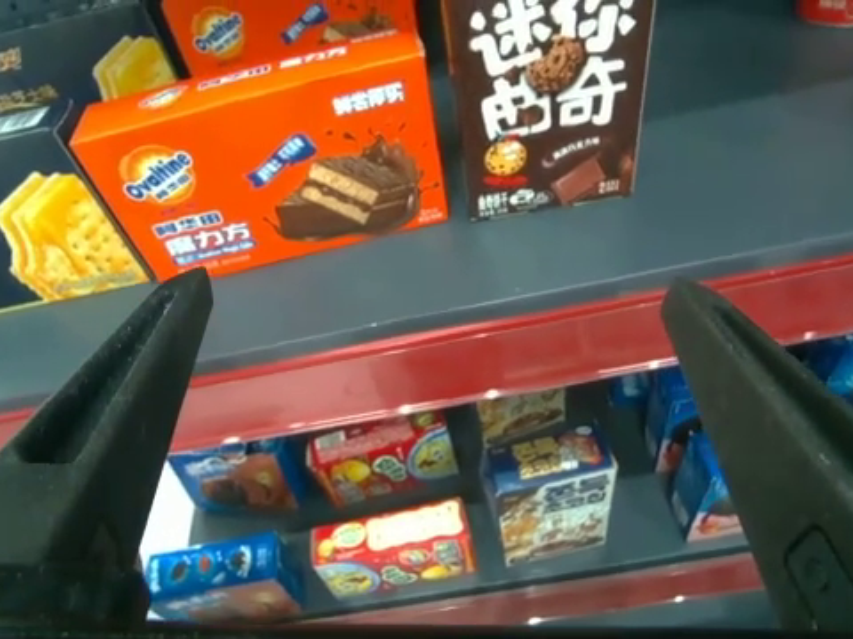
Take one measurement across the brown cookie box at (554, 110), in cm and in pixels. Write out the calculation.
Real span ~ 9.3 cm
Opposite edges: (459, 110), (642, 110)
Span in pixels = 642 - 459 = 183 px
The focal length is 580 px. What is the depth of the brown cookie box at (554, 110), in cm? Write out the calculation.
Depth = focal length * real span / span in pixels = 580 * 9.3 / 183 = 29.5 cm
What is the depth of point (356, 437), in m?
0.631
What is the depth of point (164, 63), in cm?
42.7
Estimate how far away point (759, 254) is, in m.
0.276
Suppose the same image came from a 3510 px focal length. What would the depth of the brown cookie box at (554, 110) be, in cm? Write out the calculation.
Depth = focal length * real span / span in pixels = 3510 * 9.3 / 183 = 178.4 cm
